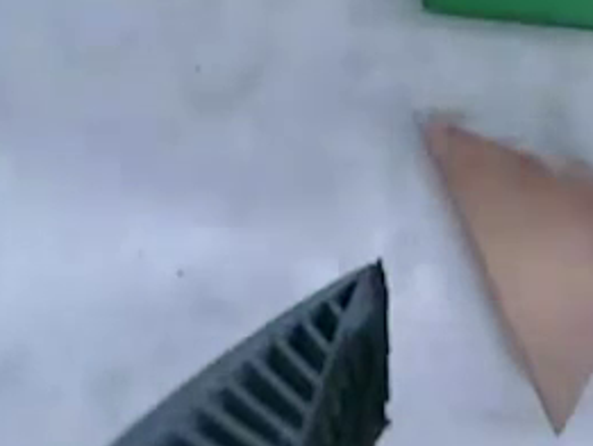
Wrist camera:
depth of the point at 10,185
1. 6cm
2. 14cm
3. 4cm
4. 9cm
2
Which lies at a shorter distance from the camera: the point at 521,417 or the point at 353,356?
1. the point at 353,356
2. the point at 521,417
1
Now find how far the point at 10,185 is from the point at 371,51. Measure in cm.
5cm.
